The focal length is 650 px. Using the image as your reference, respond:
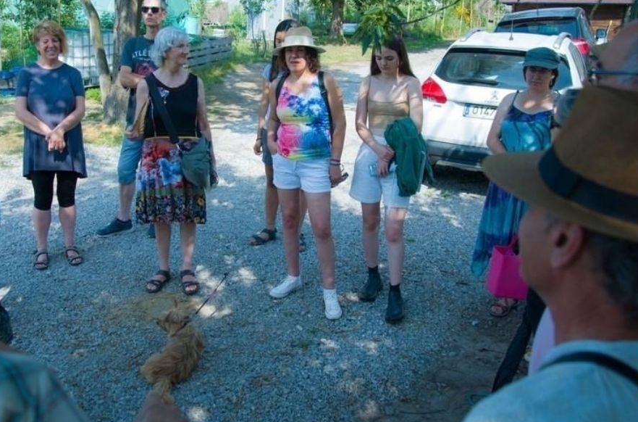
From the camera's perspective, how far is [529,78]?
4158mm

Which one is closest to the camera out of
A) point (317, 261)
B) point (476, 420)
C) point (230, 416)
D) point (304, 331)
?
point (476, 420)

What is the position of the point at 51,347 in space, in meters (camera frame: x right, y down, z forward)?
(-1.67, 0.85, 3.97)

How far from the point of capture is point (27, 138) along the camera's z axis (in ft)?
15.6

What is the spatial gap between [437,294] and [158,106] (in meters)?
2.45

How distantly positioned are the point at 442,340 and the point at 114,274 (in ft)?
8.22

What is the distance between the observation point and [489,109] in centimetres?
703

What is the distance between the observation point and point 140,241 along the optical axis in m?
5.64

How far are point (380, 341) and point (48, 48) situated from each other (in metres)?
3.19

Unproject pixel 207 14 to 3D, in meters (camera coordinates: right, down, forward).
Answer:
(-5.48, -9.64, 31.23)

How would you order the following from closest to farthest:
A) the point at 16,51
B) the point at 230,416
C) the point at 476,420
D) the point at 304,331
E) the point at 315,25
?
the point at 476,420 < the point at 230,416 < the point at 304,331 < the point at 16,51 < the point at 315,25

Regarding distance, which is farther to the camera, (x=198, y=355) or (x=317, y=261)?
(x=317, y=261)

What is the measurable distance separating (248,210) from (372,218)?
2.46 meters

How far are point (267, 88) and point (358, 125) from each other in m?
0.93

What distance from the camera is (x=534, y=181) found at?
3.96 feet

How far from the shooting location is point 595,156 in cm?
109

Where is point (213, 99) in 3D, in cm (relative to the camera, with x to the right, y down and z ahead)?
(-227, -239, 1372)

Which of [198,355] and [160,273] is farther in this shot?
[160,273]

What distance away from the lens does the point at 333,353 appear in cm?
399

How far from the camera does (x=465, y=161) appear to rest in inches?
287

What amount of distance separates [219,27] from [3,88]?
14833mm

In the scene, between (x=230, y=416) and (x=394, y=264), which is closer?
(x=230, y=416)

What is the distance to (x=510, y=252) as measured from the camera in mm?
3853
